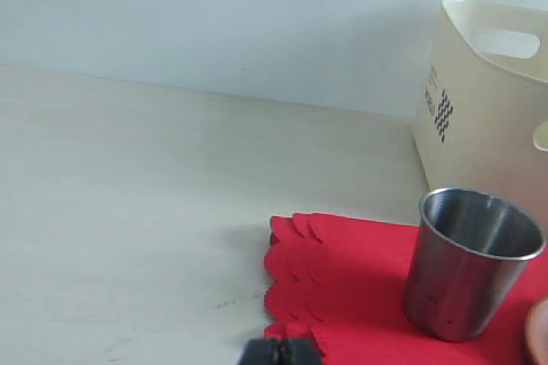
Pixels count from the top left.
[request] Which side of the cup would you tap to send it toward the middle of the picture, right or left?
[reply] right
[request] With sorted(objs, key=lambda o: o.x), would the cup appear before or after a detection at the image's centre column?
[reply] after
